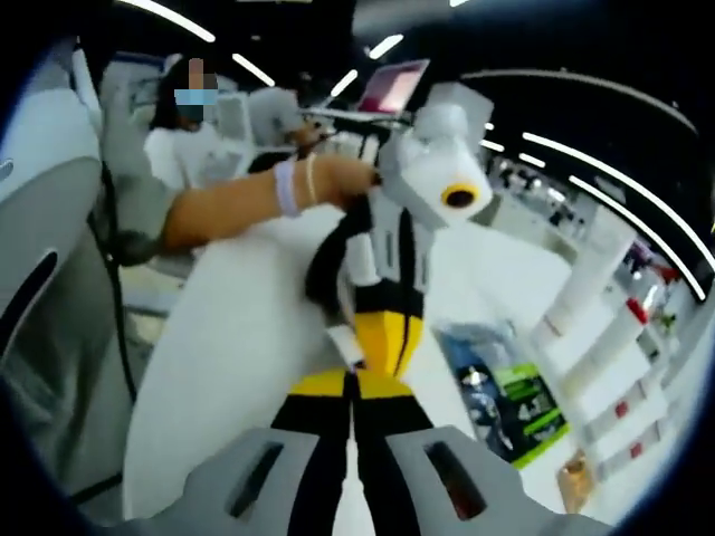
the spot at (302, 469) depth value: 1.7 inches
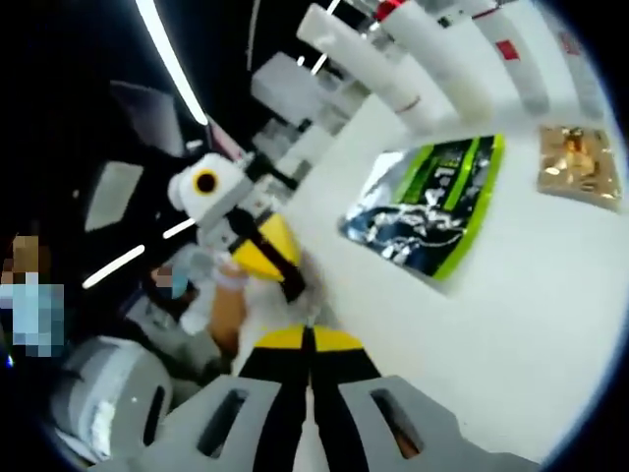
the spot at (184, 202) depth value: 7.6 inches
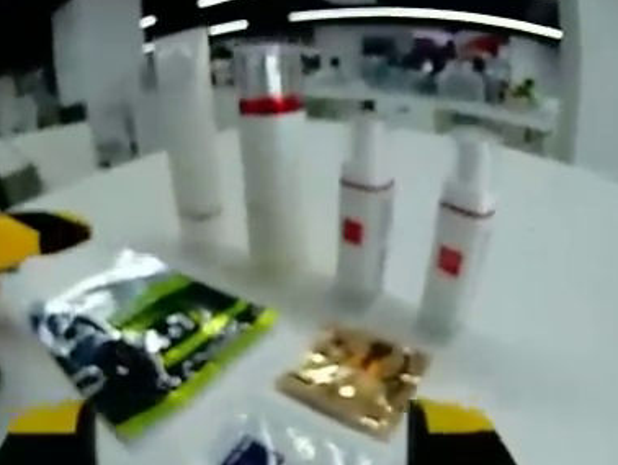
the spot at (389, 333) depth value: 8.0 inches
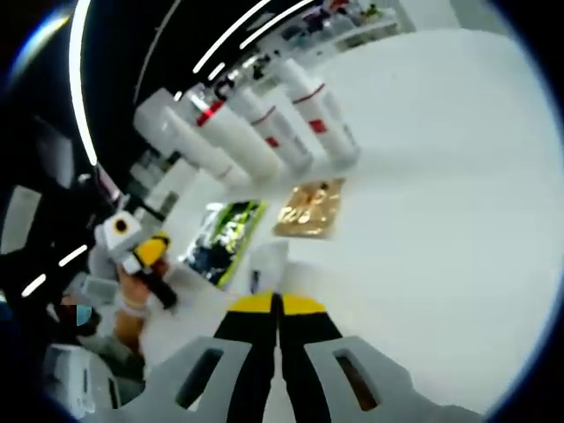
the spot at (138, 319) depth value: 11.1 inches
